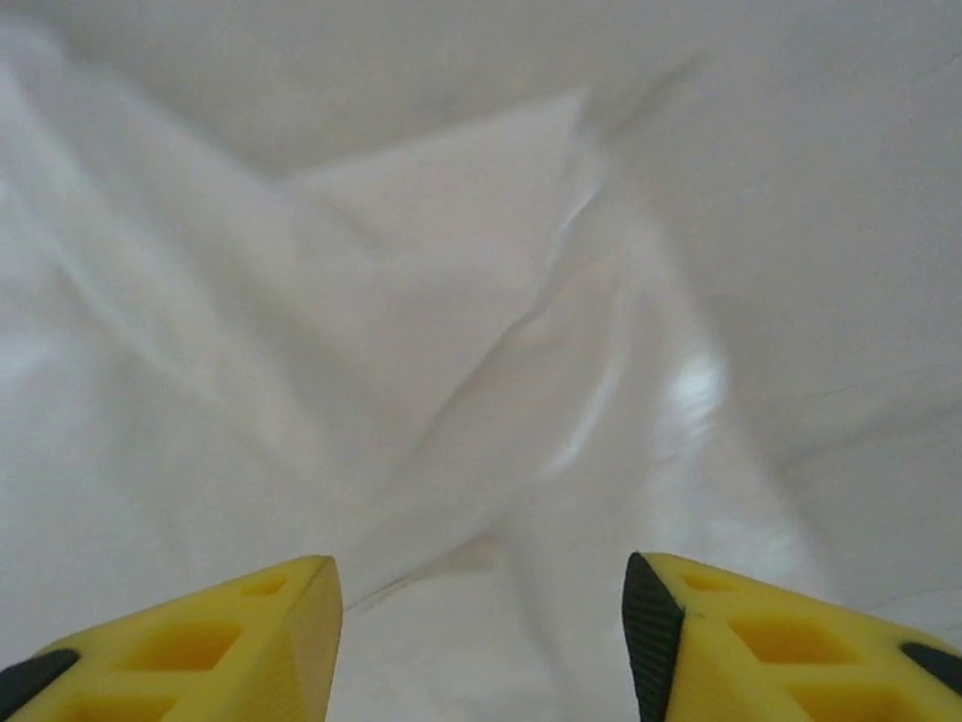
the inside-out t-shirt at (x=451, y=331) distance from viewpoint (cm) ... 17.5
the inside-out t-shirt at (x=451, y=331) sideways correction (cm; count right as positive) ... -0.9
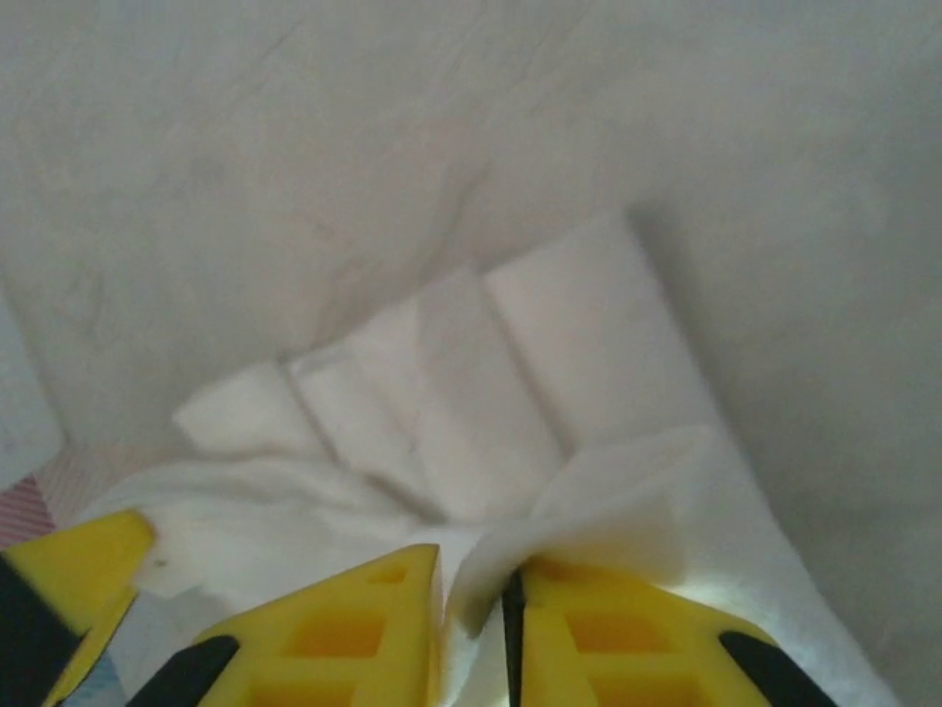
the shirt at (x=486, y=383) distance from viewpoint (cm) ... 15.7
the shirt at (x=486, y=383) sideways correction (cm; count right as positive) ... 0.4
